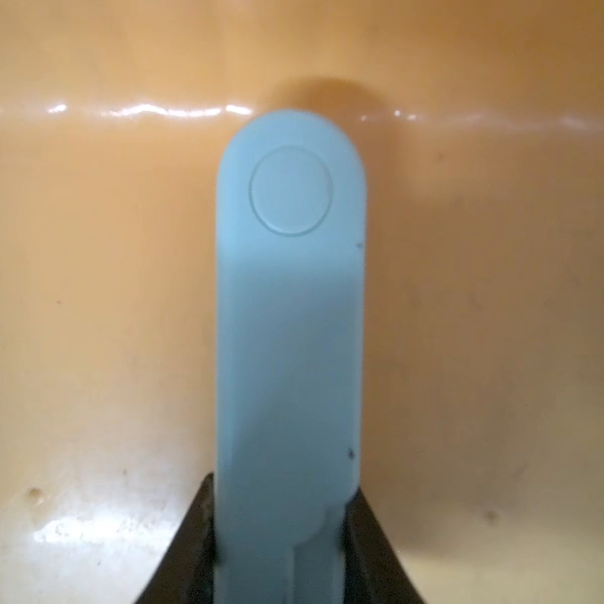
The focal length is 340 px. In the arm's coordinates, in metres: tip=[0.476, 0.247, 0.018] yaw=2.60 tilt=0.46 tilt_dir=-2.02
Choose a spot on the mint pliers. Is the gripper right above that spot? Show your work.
Mint pliers: pixel (290, 314)
Spot straight below the gripper: (282, 491)
Gap right in the image ≈ 0.003 m
Gap up in the image ≈ 0.047 m
Image right, in the arm's axes = (cos(yaw), sin(yaw)) = (cos(2.60), sin(2.60)) = (-0.857, 0.516)
Image up, in the arm's axes = (-sin(yaw), cos(yaw)) = (-0.516, -0.857)
Move = gap right · image right + gap up · image up = 0.003 · (-0.857, 0.516) + 0.047 · (-0.516, -0.857) = (-0.027, -0.039) m
Target = tip + move = (0.476, 0.247) + (-0.027, -0.039) = (0.449, 0.208) m
Distance to move = √((-0.027)² + (-0.039)²) = 0.047 m
Lined up (within 0.02 m)? 0.047 ≥ 0.02, so no
